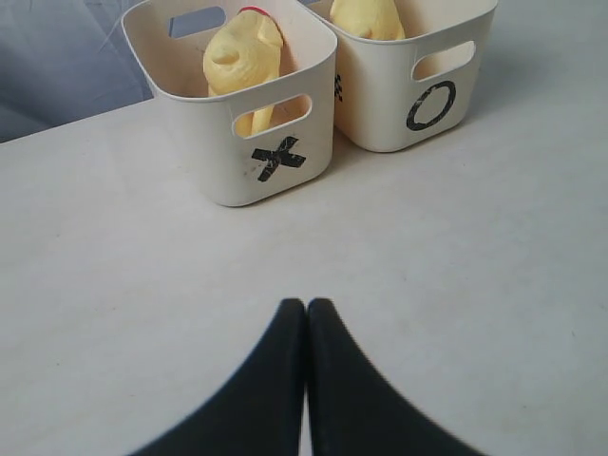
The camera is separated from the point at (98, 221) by 50.1 centimeters.
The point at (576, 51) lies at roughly 66.4 centimeters from the camera.
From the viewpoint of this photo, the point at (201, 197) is 51.5 centimeters away.
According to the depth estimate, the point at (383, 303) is 40.6 centimeters from the camera.
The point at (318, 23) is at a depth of 47.2 centimeters.
